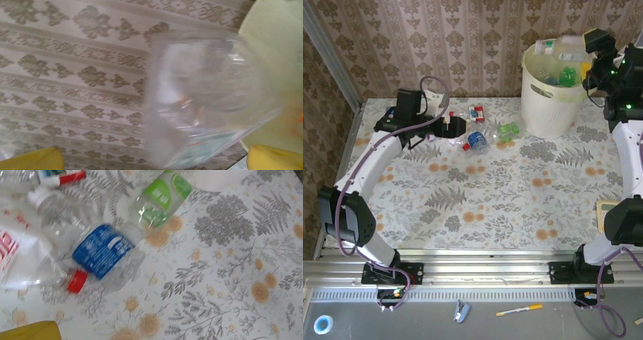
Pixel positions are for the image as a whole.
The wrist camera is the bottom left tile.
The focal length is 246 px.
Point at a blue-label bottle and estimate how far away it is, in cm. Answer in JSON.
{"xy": [103, 255], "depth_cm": 28.8}
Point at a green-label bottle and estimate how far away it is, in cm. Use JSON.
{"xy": [160, 207], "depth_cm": 35.4}
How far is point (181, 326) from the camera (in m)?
0.358
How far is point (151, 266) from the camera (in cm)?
37.4
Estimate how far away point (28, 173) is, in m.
0.307
